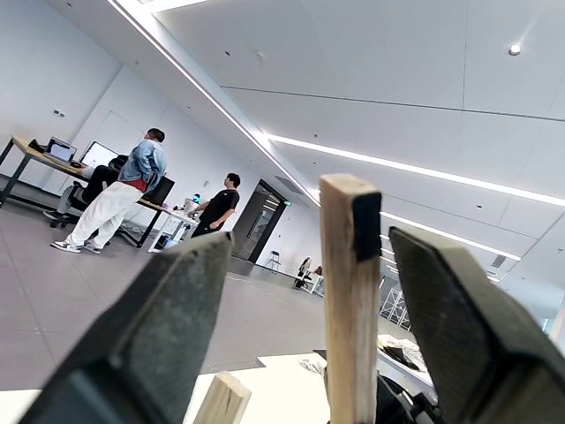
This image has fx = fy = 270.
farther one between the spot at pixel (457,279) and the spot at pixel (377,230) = The spot at pixel (377,230).
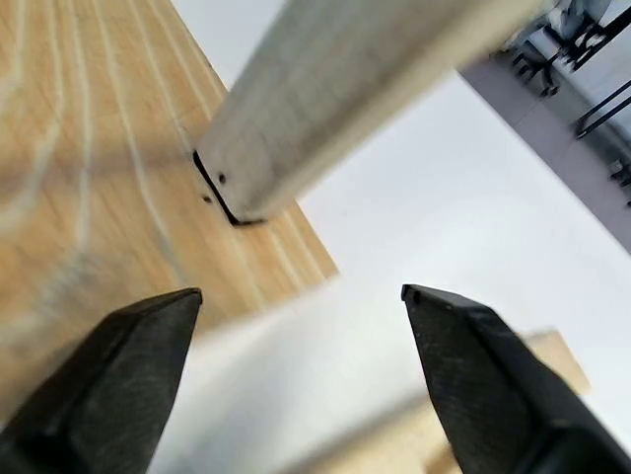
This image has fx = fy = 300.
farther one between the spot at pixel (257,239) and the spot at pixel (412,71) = The spot at pixel (257,239).
